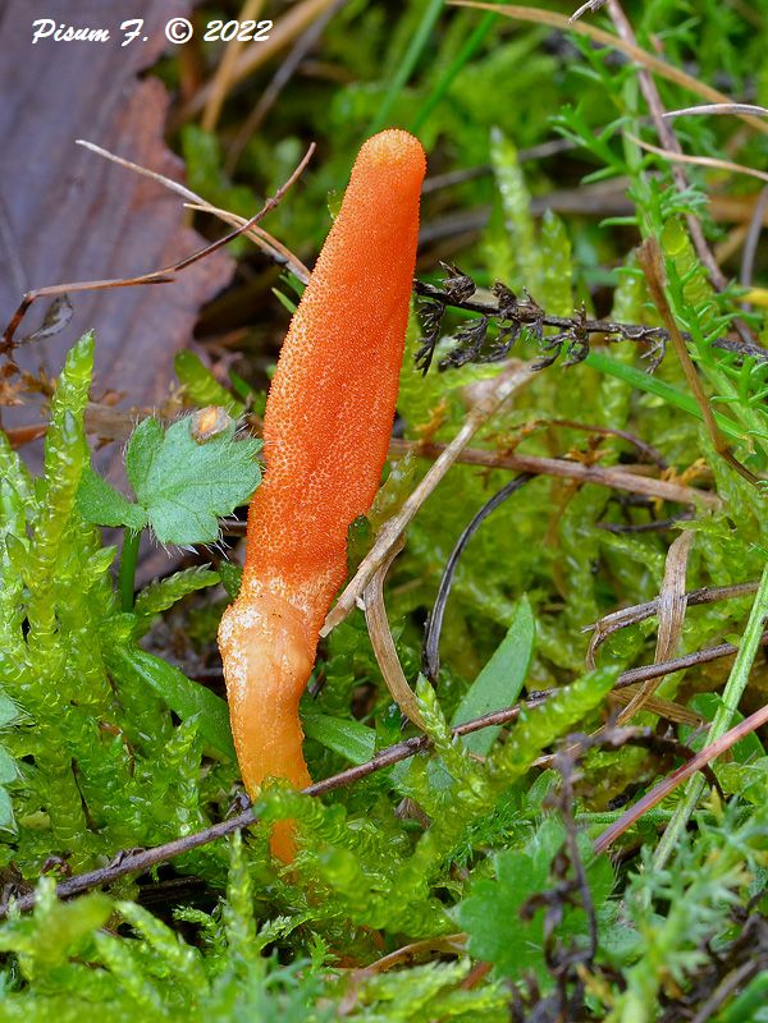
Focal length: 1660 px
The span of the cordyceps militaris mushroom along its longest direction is 1.6 inches.
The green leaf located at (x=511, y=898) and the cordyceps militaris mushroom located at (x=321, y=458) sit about 1.0 inches from each other.
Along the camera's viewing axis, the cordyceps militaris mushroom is 3.7 inches out.
